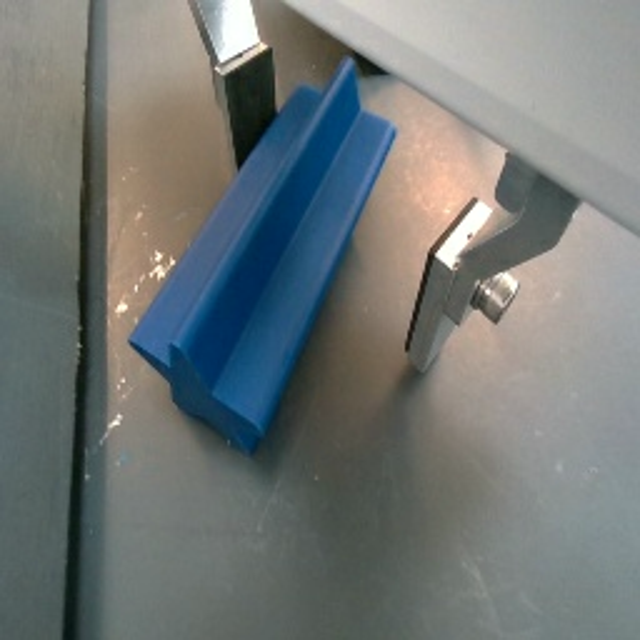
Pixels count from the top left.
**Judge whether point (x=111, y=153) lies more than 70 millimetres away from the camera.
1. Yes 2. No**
1.

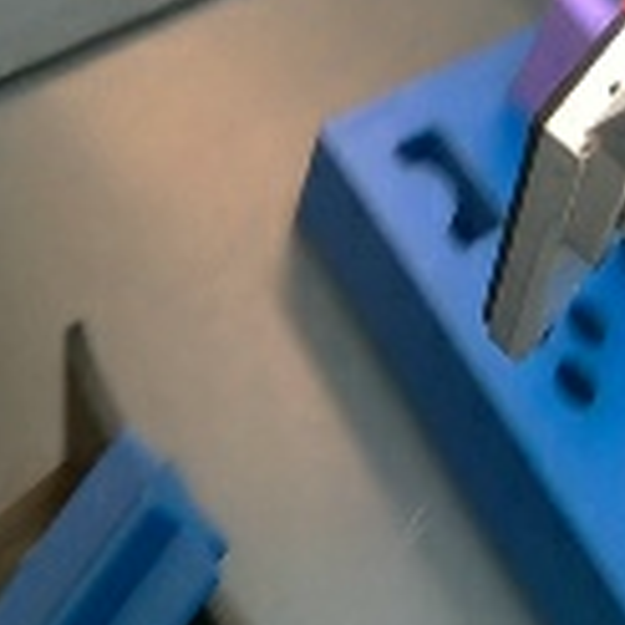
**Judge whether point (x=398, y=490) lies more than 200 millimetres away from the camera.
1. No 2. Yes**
2.

